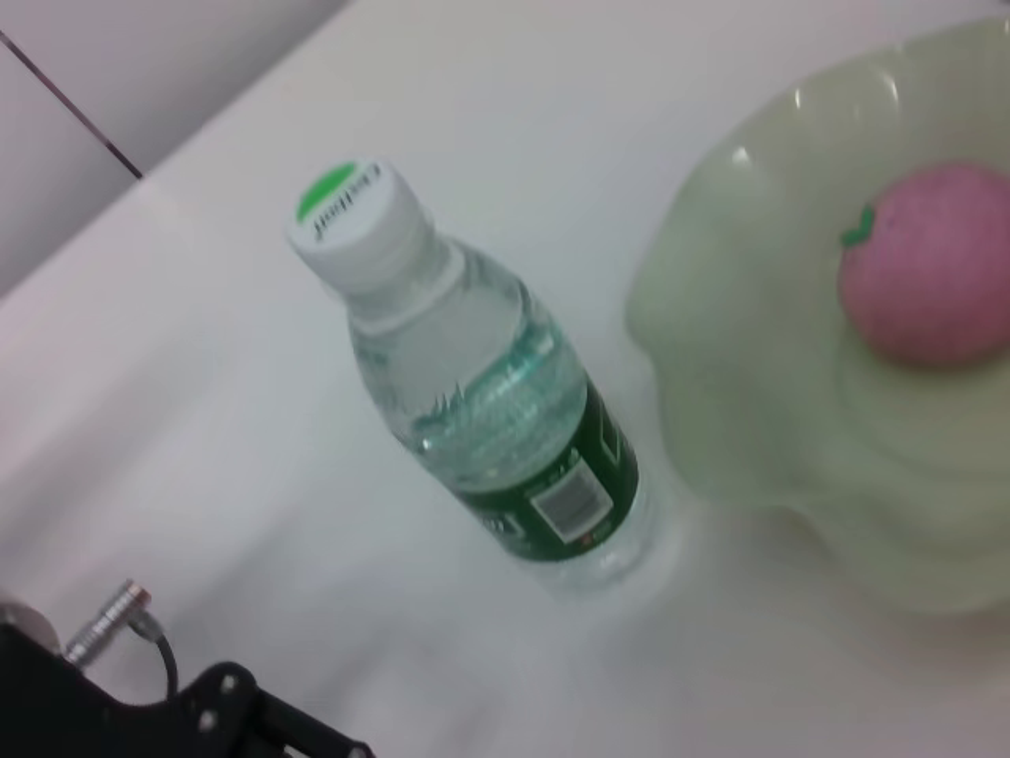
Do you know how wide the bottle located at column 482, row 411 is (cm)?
about 5.8 centimetres
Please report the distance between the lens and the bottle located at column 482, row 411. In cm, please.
about 26.5 centimetres
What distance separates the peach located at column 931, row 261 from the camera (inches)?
about 11.9 inches
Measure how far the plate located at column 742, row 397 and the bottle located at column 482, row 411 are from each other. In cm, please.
about 11.3 centimetres
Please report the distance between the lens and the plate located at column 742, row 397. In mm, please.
about 335 millimetres
